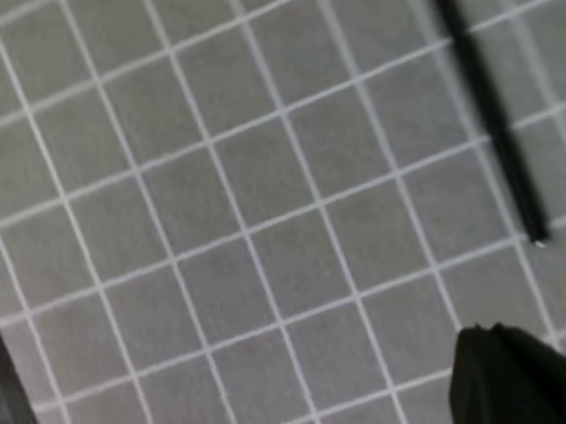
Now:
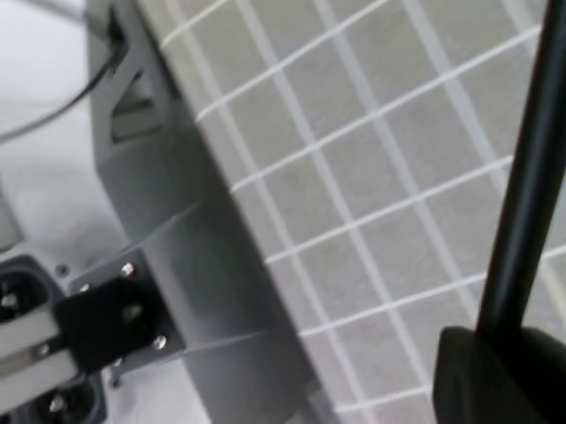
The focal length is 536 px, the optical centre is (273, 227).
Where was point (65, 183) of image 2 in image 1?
out of view
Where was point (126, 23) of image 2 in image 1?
out of view
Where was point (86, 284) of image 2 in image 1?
out of view
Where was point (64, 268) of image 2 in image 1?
out of view
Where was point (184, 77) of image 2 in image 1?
out of view
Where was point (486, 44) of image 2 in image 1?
out of view
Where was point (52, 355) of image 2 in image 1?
out of view
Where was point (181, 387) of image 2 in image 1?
out of view
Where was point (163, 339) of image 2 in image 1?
out of view
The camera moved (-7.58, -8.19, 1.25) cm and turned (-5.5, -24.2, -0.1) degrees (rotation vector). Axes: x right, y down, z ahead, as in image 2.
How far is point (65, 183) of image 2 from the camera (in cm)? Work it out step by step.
In image 1: out of view, so can't triangulate
Depth by eye: about 36.2 cm
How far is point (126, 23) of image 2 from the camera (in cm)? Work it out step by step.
In image 1: out of view, so can't triangulate
Depth by eye: about 32.1 cm
